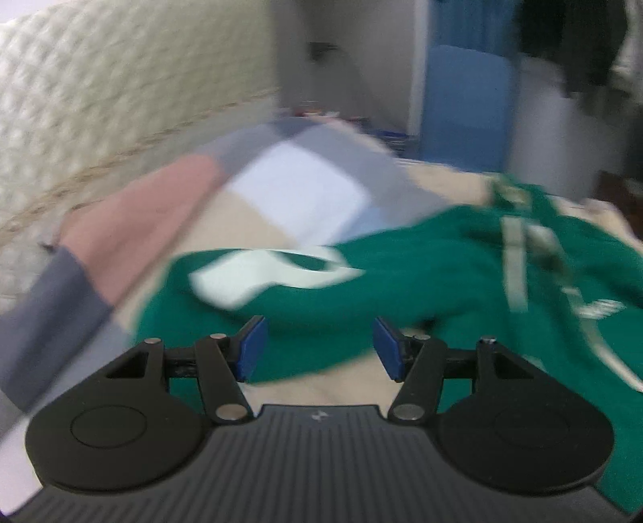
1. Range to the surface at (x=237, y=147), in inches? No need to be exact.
21
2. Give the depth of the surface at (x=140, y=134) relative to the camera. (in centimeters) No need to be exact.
56
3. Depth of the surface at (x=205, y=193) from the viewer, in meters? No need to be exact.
0.44
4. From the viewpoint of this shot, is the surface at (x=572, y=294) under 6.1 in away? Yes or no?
no
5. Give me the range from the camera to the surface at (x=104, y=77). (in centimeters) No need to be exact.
40
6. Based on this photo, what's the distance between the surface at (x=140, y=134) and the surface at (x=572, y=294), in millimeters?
921
